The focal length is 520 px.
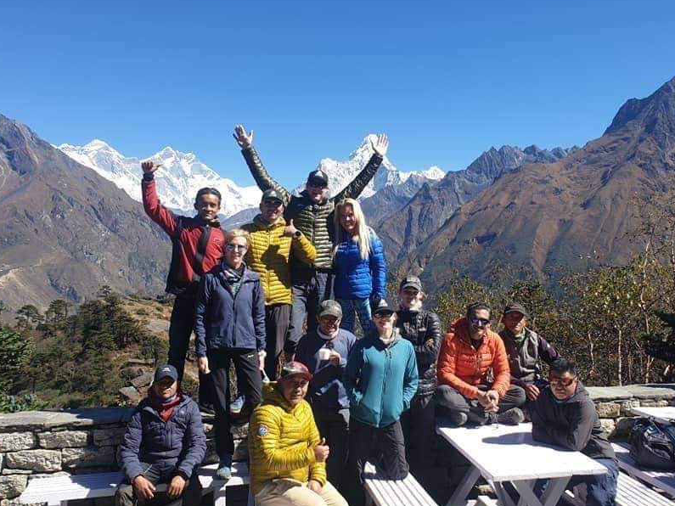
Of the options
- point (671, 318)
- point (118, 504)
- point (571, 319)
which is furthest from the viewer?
point (571, 319)

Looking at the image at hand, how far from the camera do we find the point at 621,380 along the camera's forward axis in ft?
39.9

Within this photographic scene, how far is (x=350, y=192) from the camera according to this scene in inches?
251

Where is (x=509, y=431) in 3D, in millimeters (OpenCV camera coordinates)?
(1659, 1719, 4915)

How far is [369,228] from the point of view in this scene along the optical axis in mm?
6052

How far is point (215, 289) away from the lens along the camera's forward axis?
501 centimetres

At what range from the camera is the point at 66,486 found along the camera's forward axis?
4877mm

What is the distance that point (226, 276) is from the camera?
199 inches

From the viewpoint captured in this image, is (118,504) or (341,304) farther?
(341,304)

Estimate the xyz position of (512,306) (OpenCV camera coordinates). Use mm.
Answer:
(1940, 598, 5662)

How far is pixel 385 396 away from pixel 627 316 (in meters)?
11.5

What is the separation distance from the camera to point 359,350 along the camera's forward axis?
15.5 ft

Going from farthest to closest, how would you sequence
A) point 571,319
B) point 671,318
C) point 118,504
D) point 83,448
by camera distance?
point 571,319, point 671,318, point 83,448, point 118,504

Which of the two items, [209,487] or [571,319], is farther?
[571,319]

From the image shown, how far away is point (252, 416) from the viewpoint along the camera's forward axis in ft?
13.9

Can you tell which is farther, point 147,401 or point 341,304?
point 341,304

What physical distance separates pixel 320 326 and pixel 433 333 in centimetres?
125

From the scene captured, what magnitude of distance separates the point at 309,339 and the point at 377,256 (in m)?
1.48

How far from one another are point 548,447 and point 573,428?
10.8 inches

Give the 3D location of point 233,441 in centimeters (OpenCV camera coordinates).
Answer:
(-106, 195, 537)

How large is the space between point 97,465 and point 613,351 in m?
13.7

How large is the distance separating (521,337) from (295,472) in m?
2.93

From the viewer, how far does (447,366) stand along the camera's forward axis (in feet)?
17.5
